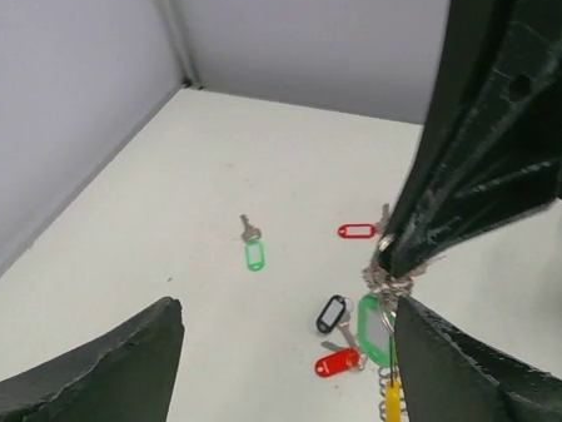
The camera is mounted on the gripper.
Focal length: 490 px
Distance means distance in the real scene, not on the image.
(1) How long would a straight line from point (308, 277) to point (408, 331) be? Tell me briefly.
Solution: Roughly 46.2 centimeters.
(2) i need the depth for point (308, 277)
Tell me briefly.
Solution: 58.9 centimeters or so.
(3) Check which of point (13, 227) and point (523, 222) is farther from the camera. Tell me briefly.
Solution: I think point (13, 227).
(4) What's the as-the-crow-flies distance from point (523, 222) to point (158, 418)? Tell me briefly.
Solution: The distance is about 57.7 centimeters.
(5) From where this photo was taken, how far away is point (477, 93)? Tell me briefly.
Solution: Somewhere near 18.2 centimeters.
